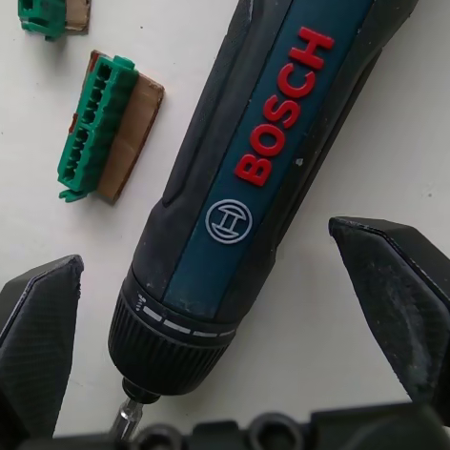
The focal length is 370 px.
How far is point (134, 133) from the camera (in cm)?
12.8
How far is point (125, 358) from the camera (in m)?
0.111
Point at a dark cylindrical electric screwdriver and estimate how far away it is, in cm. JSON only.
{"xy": [296, 59], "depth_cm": 8.1}
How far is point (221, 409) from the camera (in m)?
0.146
